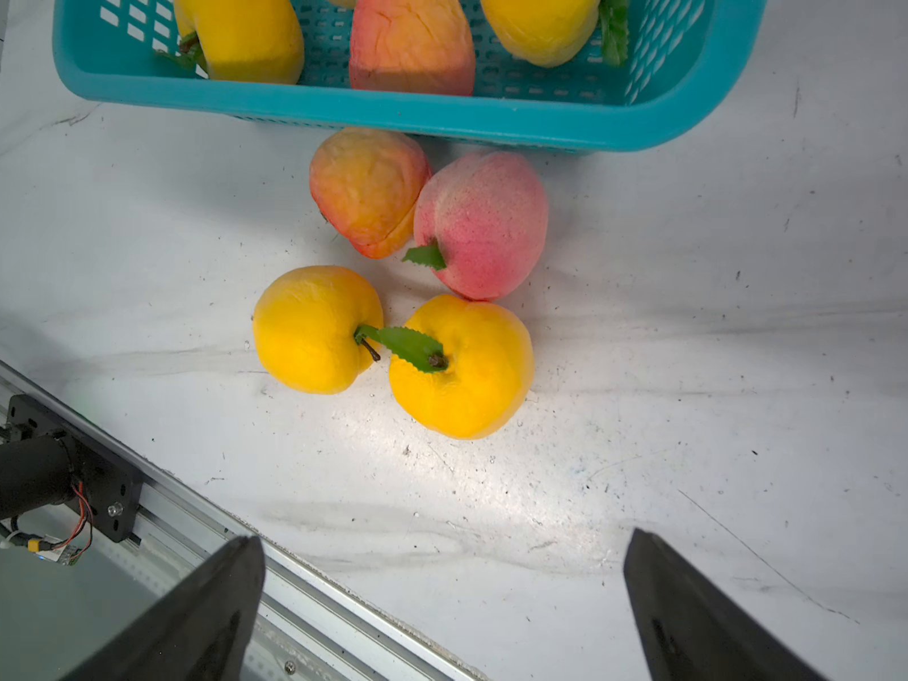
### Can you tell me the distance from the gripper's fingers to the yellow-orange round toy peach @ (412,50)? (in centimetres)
about 21.6 cm

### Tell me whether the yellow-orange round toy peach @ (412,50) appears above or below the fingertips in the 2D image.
above

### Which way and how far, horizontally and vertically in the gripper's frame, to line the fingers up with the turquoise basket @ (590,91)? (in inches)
right: 3.4 in; up: 4.4 in

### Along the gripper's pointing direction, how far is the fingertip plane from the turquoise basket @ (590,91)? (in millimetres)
about 205 mm

